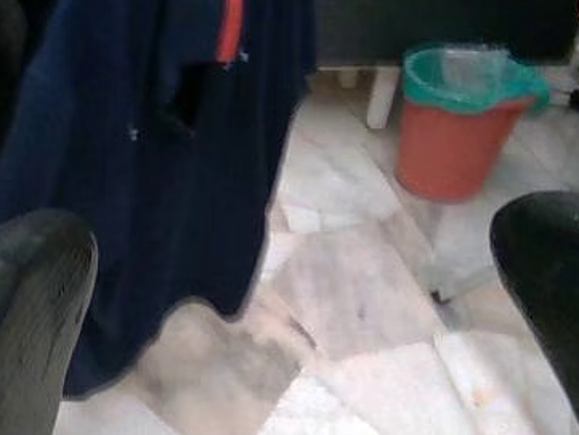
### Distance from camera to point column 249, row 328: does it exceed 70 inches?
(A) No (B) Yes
A

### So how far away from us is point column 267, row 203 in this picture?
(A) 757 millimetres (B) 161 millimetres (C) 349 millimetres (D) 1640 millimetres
A

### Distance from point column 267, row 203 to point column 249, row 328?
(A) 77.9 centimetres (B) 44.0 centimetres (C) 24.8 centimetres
B

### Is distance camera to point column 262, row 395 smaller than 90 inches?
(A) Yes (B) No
A

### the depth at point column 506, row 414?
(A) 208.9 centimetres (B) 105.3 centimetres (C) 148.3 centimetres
B

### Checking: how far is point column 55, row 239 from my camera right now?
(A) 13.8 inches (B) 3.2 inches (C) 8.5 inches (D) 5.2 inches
B

